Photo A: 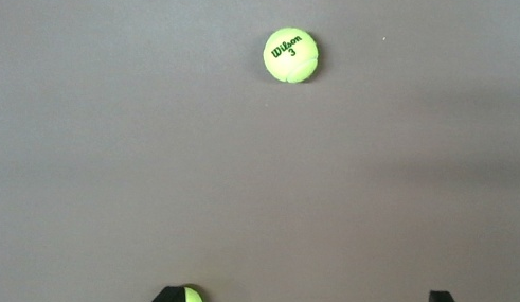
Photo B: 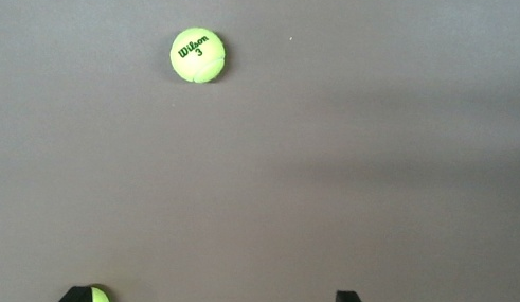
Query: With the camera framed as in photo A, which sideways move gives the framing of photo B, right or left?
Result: right
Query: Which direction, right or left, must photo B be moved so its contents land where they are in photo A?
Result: right
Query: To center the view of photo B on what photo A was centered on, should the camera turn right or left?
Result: left
